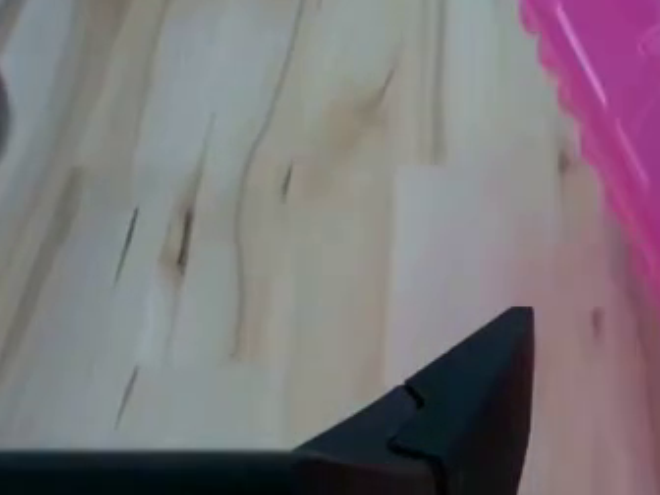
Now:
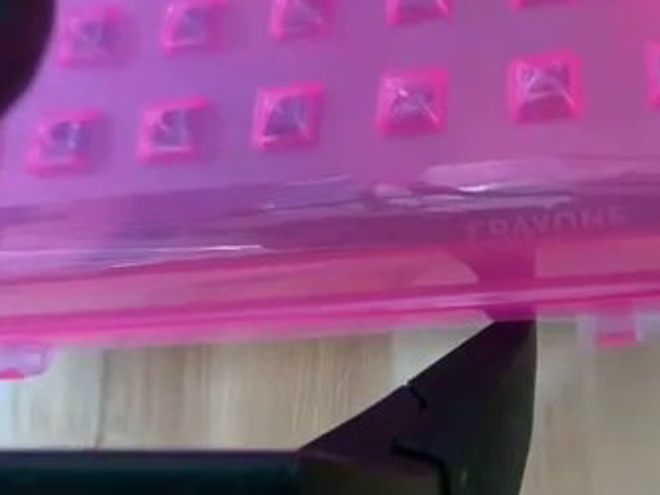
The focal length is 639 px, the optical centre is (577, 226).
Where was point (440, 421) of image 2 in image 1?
on the gripper
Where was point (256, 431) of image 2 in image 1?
out of view
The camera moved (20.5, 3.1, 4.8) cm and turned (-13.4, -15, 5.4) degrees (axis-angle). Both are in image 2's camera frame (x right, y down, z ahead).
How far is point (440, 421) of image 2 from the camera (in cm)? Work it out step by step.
Match in image 1: it moves with the camera, so can't triangulate
Estimated depth ≈ 6.6 cm
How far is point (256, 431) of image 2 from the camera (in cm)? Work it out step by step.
Match in image 1: out of view, so can't triangulate
Estimated depth ≈ 14.9 cm
